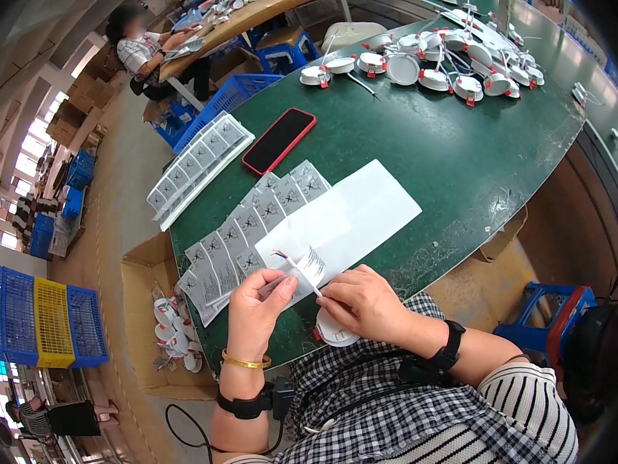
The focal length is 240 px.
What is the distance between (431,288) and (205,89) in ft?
5.858

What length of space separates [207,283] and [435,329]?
1.281 feet

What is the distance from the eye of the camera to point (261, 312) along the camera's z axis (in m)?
0.254

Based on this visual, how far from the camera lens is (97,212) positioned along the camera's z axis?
2.037 m

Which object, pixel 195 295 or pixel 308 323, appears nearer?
pixel 308 323

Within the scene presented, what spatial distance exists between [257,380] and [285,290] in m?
0.135

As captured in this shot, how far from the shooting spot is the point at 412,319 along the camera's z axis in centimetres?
26.9

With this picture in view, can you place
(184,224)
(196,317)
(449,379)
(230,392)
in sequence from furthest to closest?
(184,224) > (196,317) > (449,379) > (230,392)

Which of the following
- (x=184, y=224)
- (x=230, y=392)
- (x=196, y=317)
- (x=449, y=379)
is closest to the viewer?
(x=230, y=392)

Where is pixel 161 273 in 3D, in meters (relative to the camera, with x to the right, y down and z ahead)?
(-0.521, 0.147, 0.715)

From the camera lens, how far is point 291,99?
0.500m

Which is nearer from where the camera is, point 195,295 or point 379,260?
point 379,260

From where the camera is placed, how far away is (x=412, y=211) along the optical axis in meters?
0.344

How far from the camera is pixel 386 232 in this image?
347 millimetres

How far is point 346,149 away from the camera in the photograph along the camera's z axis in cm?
41.5

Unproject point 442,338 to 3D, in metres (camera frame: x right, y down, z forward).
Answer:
(0.173, 0.134, 0.247)

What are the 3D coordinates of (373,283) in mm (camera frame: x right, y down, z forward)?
(79, 63, 280)

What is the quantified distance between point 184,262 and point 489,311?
1.210 metres

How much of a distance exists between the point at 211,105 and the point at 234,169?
1.084 m

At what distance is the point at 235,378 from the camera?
0.781 ft

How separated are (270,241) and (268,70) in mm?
1474

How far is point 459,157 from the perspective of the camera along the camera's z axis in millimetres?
344

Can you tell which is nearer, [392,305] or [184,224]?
[392,305]
